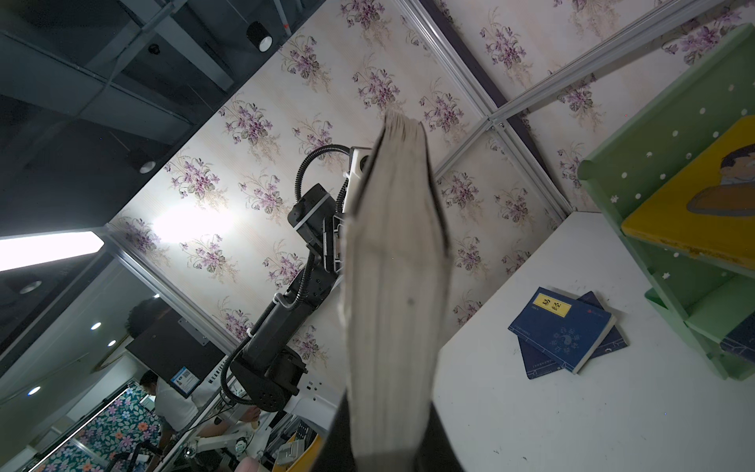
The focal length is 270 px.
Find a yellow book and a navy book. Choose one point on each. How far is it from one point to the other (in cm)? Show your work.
Yellow book: pixel (696, 217), depth ~ 22.9 cm
Navy book: pixel (564, 327), depth ~ 56.0 cm
Difference across the image ~ 22.8 cm
Depth difference = 56.0 - 22.9 = 33.1 cm
Distance = sqrt(difference across the image**2 + depth difference**2) = sqrt(22.8**2 + 33.1**2) = 40.2 cm
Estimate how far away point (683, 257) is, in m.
0.316
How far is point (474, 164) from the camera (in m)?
0.856
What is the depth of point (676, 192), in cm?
26.0
